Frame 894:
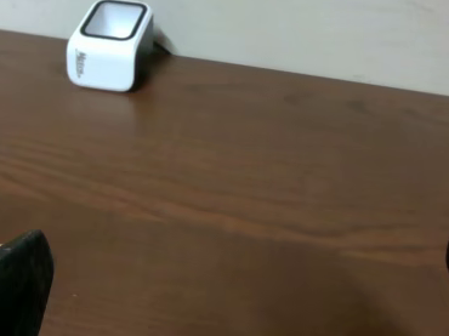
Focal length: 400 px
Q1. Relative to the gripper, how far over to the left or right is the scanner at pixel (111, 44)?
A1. 161 millimetres left

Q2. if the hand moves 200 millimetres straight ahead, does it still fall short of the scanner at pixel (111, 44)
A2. yes

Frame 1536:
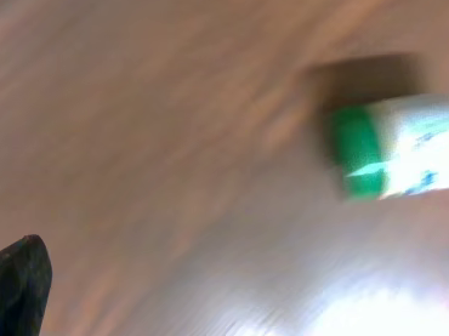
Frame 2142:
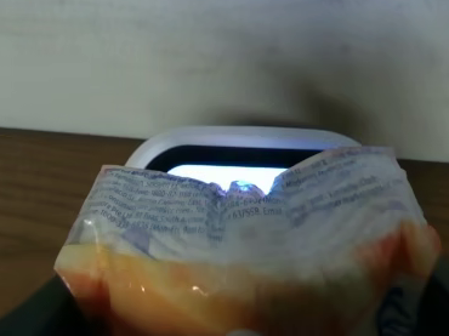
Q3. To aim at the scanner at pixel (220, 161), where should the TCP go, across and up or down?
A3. 7 millimetres left, 2 millimetres up

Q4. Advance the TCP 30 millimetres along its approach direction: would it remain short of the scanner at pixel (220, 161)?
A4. yes

